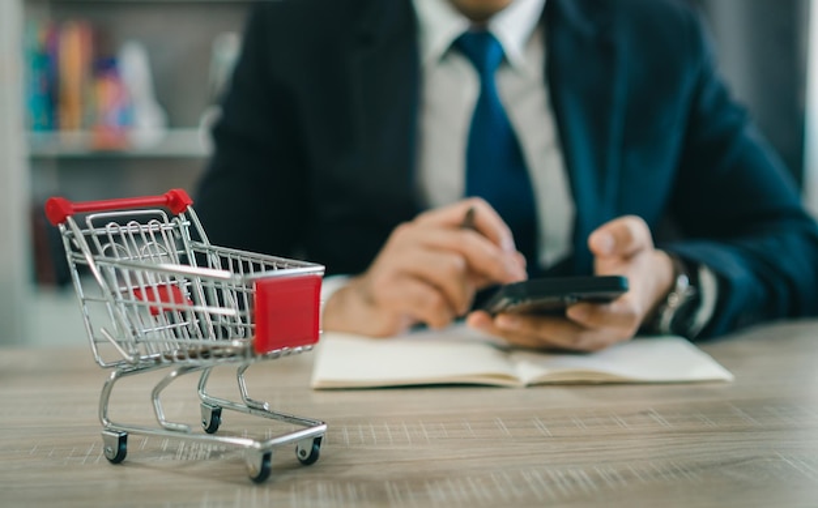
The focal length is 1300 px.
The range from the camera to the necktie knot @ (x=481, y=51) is 47.1 in.
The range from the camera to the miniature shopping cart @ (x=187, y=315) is 26.3 in.
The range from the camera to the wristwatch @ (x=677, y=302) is 39.1 in.
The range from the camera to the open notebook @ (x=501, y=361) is 35.0 in.
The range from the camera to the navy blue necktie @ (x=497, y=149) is 46.7 in.
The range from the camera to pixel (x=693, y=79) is 49.1 in.
